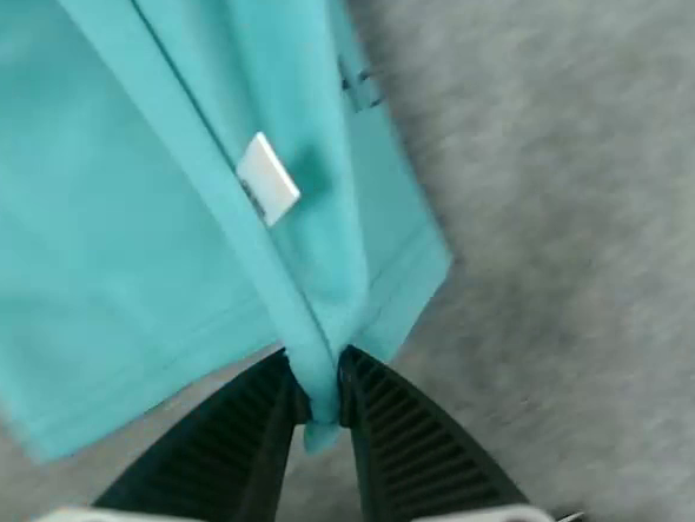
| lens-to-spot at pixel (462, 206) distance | 228 mm. |
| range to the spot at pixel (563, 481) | 276 mm. |
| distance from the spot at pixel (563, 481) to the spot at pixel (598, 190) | 149 mm. |
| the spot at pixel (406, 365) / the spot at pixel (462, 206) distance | 74 mm. |
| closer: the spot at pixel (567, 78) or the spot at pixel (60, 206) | The spot at pixel (60, 206). |
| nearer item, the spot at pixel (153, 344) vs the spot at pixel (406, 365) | The spot at pixel (153, 344). |
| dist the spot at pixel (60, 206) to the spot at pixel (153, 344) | 58 mm. |
